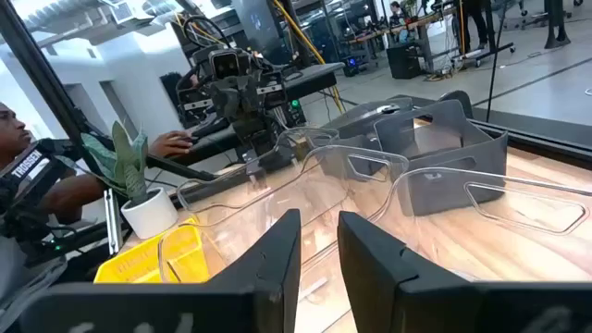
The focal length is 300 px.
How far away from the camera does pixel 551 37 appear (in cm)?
362.9

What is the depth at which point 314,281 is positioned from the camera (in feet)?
1.12

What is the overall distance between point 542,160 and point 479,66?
174.26 inches

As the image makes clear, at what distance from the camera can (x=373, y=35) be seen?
508.4cm

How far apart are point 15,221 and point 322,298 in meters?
0.77

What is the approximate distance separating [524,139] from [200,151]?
907mm

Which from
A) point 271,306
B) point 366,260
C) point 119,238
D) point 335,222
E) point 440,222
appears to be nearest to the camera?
point 271,306

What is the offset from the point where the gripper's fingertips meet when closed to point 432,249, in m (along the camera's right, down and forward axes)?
(0.140, 0.069, 0.214)

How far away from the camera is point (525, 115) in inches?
93.25

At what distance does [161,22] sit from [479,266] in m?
5.24

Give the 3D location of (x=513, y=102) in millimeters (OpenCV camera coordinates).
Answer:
(1980, -594, 2664)

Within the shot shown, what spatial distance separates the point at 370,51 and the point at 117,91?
4.22m

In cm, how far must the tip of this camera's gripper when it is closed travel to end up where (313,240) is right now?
31.6

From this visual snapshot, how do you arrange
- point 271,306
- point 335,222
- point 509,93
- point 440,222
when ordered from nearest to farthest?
point 271,306 < point 440,222 < point 335,222 < point 509,93

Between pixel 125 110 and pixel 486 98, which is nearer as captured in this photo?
pixel 486 98

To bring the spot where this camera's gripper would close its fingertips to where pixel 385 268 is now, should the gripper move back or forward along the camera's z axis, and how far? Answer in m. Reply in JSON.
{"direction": "back", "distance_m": 0.042}

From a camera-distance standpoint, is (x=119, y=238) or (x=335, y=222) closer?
(x=335, y=222)

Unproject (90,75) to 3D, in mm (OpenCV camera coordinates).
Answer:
(-2984, -1363, 4352)

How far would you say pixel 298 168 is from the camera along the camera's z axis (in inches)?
26.64

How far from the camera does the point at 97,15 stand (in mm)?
4079

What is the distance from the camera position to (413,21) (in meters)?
4.49

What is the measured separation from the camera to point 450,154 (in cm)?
34.3

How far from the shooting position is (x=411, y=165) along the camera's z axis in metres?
0.36

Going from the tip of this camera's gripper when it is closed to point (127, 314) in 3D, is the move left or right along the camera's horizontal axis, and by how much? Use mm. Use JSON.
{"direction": "left", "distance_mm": 30}

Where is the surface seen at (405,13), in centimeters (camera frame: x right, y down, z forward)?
(171.6, -237.1, 455.0)

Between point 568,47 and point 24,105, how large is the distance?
6351mm

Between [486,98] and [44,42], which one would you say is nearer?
[486,98]
